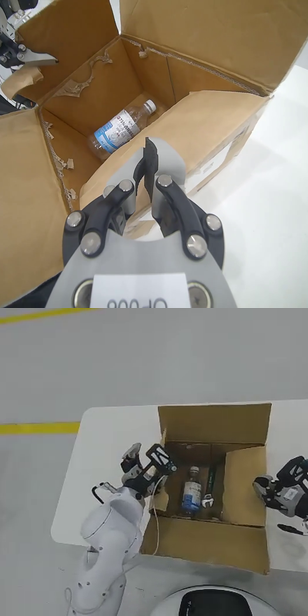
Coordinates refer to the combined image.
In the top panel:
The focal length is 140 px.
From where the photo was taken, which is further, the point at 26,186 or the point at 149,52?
the point at 149,52

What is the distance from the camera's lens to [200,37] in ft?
0.495

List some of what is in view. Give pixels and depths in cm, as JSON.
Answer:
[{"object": "bottle", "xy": [120, 130], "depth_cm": 28.6}]

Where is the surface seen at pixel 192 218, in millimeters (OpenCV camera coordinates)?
(18, 31, 68)

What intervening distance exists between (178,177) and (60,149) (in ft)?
0.694

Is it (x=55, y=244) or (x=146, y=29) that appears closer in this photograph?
(x=55, y=244)

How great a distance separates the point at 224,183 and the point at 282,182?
0.300 feet

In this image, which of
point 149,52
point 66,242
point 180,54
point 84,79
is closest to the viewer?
point 66,242

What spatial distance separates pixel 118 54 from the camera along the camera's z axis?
27.2 centimetres

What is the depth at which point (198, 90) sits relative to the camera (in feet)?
0.674

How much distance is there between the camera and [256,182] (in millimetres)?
245

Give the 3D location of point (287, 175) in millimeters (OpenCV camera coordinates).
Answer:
(225, 36, 234)

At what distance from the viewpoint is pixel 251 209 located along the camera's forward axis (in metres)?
0.234

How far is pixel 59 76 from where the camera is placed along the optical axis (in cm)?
23.5

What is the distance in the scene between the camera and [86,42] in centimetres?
22.8

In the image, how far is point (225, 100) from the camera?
0.159 meters

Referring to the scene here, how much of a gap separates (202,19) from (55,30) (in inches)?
8.65

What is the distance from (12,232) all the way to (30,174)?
69 mm
